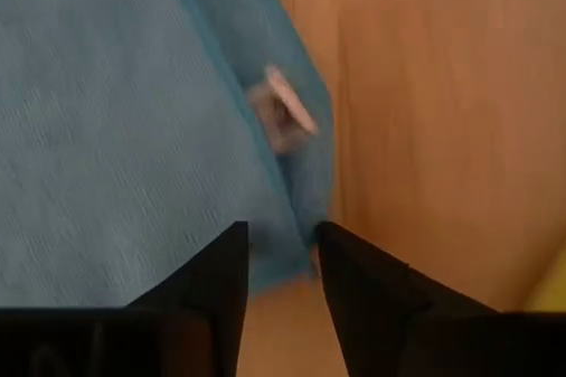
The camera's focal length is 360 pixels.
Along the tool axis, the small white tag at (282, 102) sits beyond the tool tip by 1.8 cm.
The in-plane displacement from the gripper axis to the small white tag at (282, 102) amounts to 0.2 cm to the left and 3.9 cm up.
